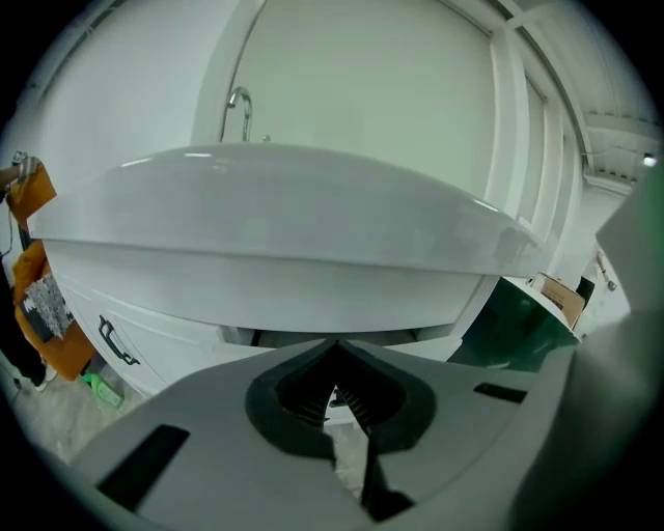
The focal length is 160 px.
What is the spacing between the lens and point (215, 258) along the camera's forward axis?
0.111 m

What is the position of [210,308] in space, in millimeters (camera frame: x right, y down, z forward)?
(-121, 45, 126)

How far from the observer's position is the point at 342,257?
0.105 meters

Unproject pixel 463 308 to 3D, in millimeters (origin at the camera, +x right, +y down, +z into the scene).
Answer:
(173, 62, 170)

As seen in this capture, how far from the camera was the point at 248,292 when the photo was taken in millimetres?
124

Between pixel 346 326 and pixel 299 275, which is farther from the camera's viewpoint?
pixel 346 326

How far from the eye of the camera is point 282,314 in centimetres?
13.1

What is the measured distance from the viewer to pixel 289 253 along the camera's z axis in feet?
0.323

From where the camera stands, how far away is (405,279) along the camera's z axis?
0.125 m

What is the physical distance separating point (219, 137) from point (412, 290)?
2.974 ft

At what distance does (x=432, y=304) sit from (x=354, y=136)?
72.7 cm

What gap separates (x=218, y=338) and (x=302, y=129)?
0.757 meters

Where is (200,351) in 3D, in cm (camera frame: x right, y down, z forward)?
(-16.9, 11.2, 14.6)

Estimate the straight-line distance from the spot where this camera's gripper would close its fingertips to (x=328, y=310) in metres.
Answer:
0.032

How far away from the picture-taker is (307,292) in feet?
0.429

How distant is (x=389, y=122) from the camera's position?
1.786 feet

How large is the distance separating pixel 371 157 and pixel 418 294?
70.3cm

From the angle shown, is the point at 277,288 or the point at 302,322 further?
the point at 302,322

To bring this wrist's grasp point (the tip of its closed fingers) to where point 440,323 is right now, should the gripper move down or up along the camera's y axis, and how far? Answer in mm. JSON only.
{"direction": "down", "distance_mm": 25}

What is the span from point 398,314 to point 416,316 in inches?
1.01

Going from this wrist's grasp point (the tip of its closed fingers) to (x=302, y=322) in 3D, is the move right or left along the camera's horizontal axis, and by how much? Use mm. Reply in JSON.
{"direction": "left", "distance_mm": 38}

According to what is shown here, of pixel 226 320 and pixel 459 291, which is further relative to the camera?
pixel 459 291

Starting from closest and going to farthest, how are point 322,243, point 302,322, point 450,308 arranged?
point 322,243
point 302,322
point 450,308

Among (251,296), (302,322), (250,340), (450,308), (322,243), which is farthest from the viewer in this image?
(250,340)

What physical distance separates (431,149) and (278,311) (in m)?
0.949

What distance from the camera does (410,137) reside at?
0.579m

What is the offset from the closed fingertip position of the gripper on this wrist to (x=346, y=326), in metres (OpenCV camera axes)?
(0.004, 0.010, 0.038)
